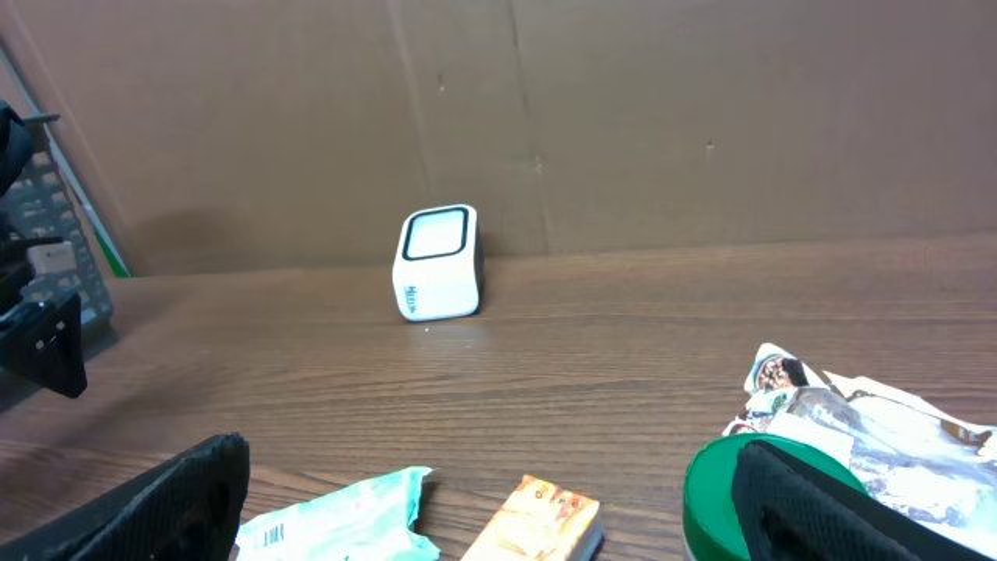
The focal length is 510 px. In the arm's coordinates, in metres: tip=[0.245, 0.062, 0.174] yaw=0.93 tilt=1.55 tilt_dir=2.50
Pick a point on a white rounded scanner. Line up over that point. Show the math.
White rounded scanner: pixel (438, 273)
Going straight down, the gripper lands: below the picture
Error right in the picture ~ -0.086 m
Error up in the picture ~ 0.408 m
Picture right, in the arm's axes = (cos(yaw), sin(yaw)) = (cos(0.93), sin(0.93)) = (0.598, 0.802)
Picture up, in the arm's axes = (-sin(yaw), cos(yaw)) = (-0.802, 0.598)
Move = error right * picture right + error up * picture up = -0.086 * (0.598, 0.802) + 0.408 * (-0.802, 0.598) = (-0.379, 0.175) m
Target = tip + move = (0.245, 0.062) + (-0.379, 0.175) = (-0.134, 0.237) m
Length of the move = sqrt((-0.379)**2 + 0.175**2) = 0.417 m
Lined up before the move (within 0.02 m)? 0.417 >= 0.02, so no
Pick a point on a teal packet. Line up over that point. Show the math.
Teal packet: pixel (351, 524)
Going straight down, the gripper lands: below the picture
Error right in the picture ~ -0.116 m
Error up in the picture ~ 0.132 m
Picture right, in the arm's axes = (cos(yaw), sin(yaw)) = (cos(0.93), sin(0.93)) = (0.598, 0.802)
Picture up, in the arm's axes = (-sin(yaw), cos(yaw)) = (-0.802, 0.598)
Move = error right * picture right + error up * picture up = -0.116 * (0.598, 0.802) + 0.132 * (-0.802, 0.598) = (-0.175, -0.014) m
Target = tip + move = (0.245, 0.062) + (-0.175, -0.014) = (0.070, 0.048) m
Length of the move = sqrt((-0.175)**2 + (-0.014)**2) = 0.176 m
Lined up before the move (within 0.02 m)? 0.176 >= 0.02, so no
